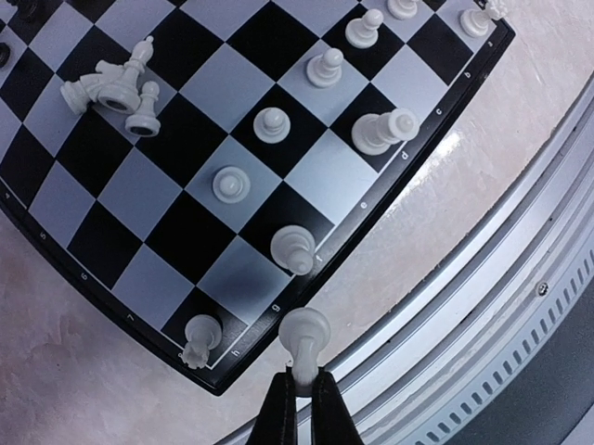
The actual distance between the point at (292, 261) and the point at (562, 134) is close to 22 centimetres.
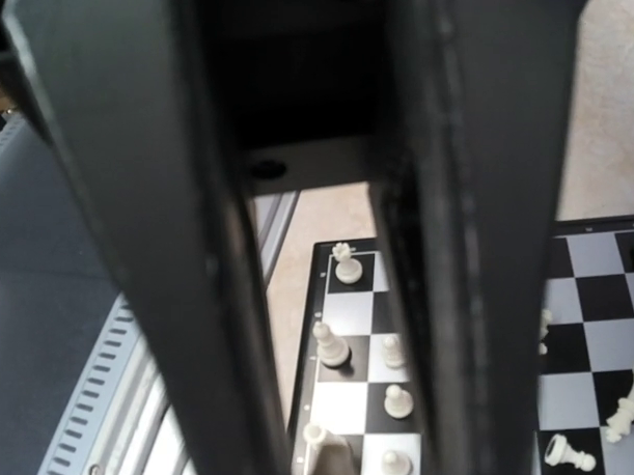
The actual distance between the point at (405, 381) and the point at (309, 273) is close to 12 centimetres.
